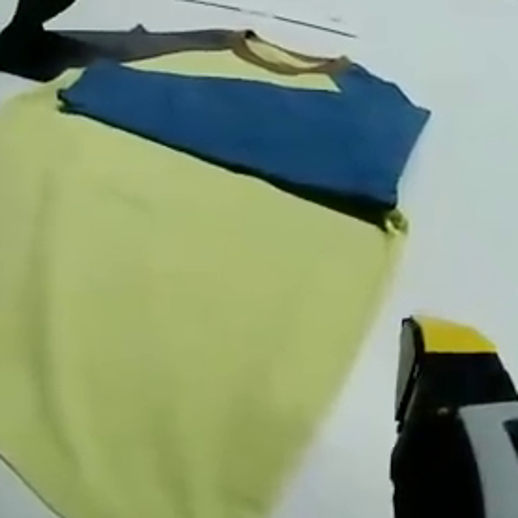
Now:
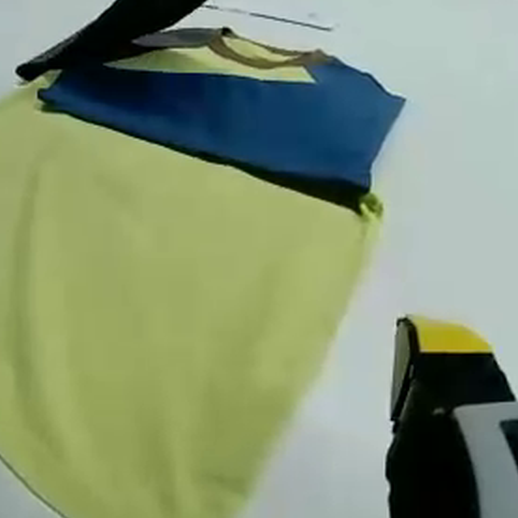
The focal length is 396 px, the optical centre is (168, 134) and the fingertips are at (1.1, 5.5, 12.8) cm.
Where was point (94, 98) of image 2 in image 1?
[114, 100]
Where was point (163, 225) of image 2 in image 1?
[185, 236]
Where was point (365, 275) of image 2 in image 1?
[388, 293]
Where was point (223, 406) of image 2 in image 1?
[241, 422]
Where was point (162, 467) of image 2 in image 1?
[178, 482]
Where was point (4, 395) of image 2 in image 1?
[17, 404]
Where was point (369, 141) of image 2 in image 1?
[394, 154]
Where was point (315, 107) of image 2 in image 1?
[339, 117]
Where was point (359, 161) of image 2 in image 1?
[385, 176]
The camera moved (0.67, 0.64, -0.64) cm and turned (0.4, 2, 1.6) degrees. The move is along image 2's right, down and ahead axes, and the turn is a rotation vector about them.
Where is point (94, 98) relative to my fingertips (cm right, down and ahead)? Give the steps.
In image 1: (114, 100)
Lens distortion: small
Without the rotation = (114, 100) rotated by (-0.4, -2, -1.6) degrees = (99, 104)
Parallax in y = 104 - 98 = 6 px, too small to triangulate
Estimated depth ~ 35.9 cm
Right of the camera ~ -6.9 cm
Down from the camera ~ -3.3 cm
From the fingertips = (right, down, depth) - fingertips = (-6.9, -3.3, 35.9) - (1.1, 5.5, 12.8) = (-8.0, -8.8, 23.1) cm
Between the fingers? no
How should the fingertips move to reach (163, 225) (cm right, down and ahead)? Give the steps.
In image 1: (185, 236)
Lens distortion: small
Without the rotation = (185, 236) rotated by (-0.4, -2, -1.6) degrees = (174, 239)
Parallax in y = 239 - 225 = 14 px
Pixels from centre = 239 - 134 = 105 px
Depth = (focal length * move down - pixels from centre * move ahead) / parallax = (396 * 0.64 - 105 * (-0.64)) / 14 = (253.44 - (-67.2)) / 14 = 320.64 / 14 = 22.9 cm
Right of the camera = (x - centre x) * depth / focal length = (163 - 168) * 22.9 / 396 = -0.3 cm
Down from the camera = (y - centre y) * depth / focal length = (225 - 134) * 22.9 / 396 = 5.3 cm
From the fingertips = (right, down, depth) - fingertips = (-0.3, 5.3, 22.9) - (1.1, 5.5, 12.8) = (-1.4, -0.2, 10.1) cm
Between the fingers? no
